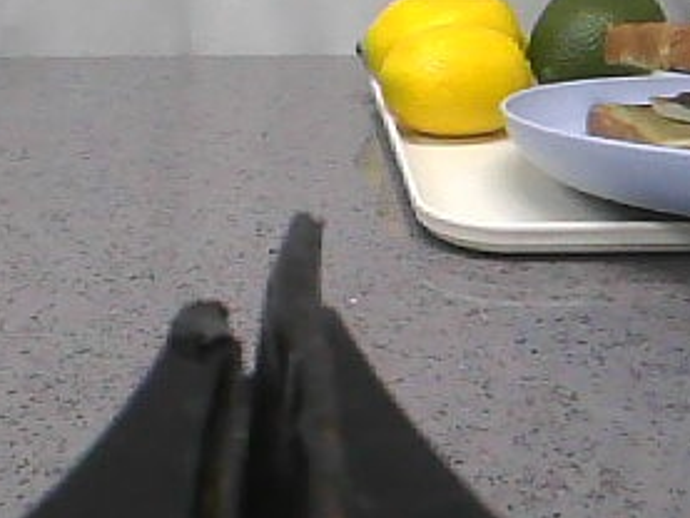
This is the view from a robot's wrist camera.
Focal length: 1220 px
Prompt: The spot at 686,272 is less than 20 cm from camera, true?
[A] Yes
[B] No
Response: B

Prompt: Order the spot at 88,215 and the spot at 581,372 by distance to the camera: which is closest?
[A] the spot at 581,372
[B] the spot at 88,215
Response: A

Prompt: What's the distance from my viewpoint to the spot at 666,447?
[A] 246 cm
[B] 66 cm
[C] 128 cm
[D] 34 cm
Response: D

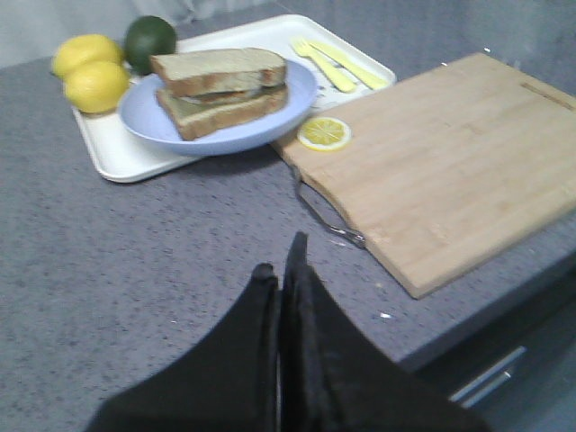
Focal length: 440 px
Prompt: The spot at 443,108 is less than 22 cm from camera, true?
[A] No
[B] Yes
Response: A

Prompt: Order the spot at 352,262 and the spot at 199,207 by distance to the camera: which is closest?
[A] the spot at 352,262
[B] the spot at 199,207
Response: A

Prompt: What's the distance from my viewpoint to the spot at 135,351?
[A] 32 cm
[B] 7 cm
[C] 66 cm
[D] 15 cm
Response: A

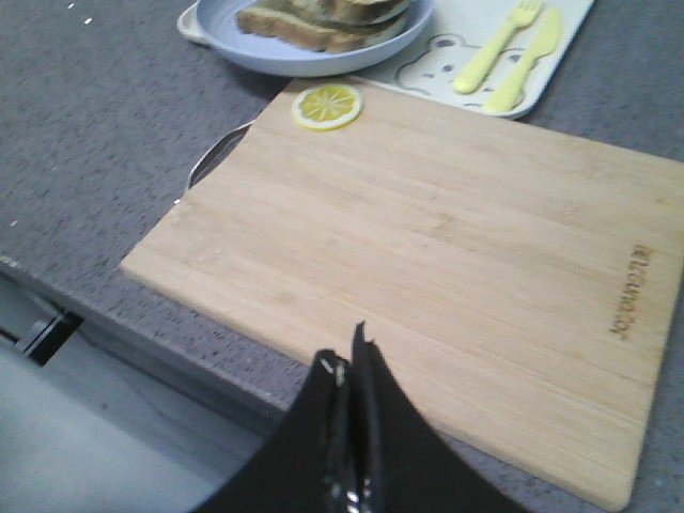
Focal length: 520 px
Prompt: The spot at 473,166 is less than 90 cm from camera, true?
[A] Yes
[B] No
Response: A

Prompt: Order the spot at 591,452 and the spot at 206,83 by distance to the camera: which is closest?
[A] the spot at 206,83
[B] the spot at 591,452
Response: B

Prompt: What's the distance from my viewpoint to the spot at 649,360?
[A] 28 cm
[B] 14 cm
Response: A

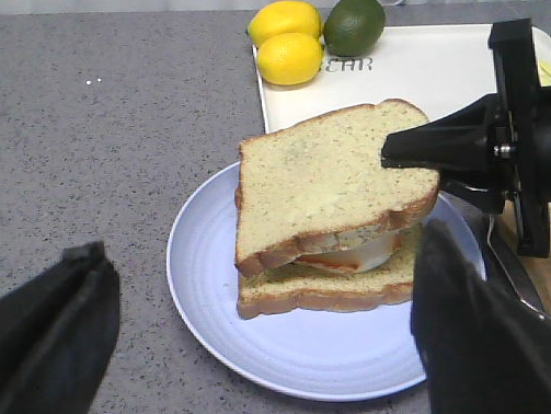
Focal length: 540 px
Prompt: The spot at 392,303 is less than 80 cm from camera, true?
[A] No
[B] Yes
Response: B

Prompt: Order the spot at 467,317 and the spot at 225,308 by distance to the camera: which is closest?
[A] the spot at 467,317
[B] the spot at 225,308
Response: A

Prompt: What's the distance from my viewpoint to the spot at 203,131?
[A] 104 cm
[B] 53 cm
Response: B

